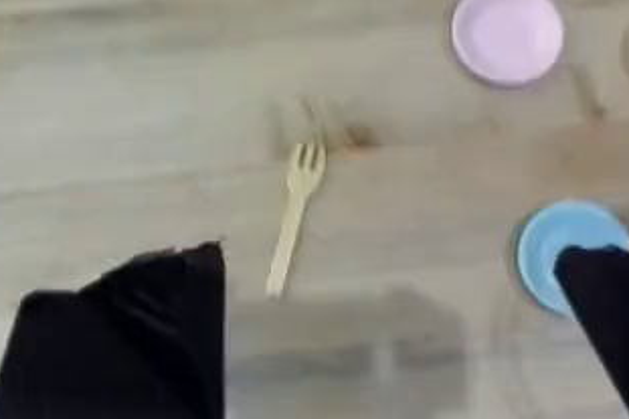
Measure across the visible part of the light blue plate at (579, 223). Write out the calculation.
True span ≈ 7.8 cm
Opposite edges: (528, 290), (604, 209)
Apparent span = √((604 - 528)² + (290 - 209)²) = 111 px
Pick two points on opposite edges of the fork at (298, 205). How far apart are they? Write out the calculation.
True span ≈ 10.9 cm
Opposite edges: (281, 294), (311, 143)
Apparent span = √((311 - 281)² + (294 - 143)²) = 154 px
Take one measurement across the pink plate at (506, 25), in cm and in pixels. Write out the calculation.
True span ≈ 7.9 cm
Opposite edges: (452, 33), (563, 33)
Apparent span = 563 - 452 = 111 px
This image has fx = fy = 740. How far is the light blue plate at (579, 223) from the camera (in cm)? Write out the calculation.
Distance from the camera = focal length · true span / apparent span = 740 · 7.8 / 111 = 52.0 cm
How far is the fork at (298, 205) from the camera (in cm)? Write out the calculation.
Distance from the camera = focal length · true span / apparent span = 740 · 10.9 / 154 = 52.4 cm
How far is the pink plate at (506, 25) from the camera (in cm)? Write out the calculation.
Distance from the camera = focal length · true span / apparent span = 740 · 7.9 / 111 = 52.7 cm
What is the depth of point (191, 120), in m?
0.532
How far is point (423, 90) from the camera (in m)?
0.533
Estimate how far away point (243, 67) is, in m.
0.539
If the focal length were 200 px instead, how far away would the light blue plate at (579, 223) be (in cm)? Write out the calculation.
Distance from the camera = focal length · true span / apparent span = 200 · 7.8 / 111 = 14.1 cm
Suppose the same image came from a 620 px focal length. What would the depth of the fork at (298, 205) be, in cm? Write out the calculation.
Distance from the camera = focal length · true span / apparent span = 620 · 10.9 / 154 = 43.9 cm
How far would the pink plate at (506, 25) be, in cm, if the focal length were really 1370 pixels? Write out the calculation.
Distance from the camera = focal length · true span / apparent span = 1370 · 7.9 / 111 = 97.5 cm
